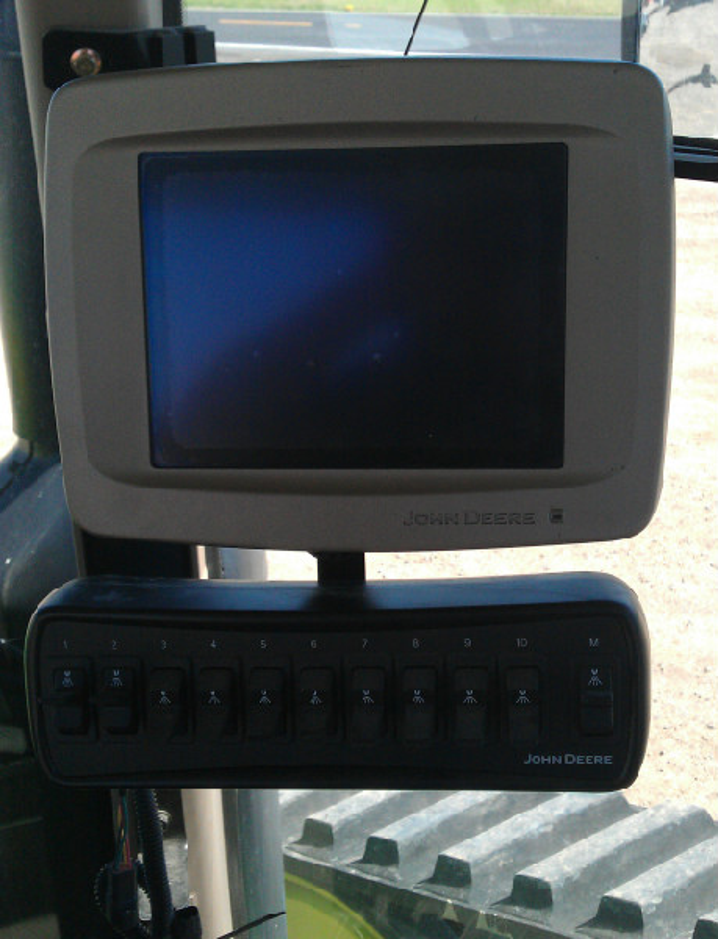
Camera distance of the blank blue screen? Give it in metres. 0.972 m
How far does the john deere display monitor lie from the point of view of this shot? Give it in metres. 0.972 m
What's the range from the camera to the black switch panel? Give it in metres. 1.029 m
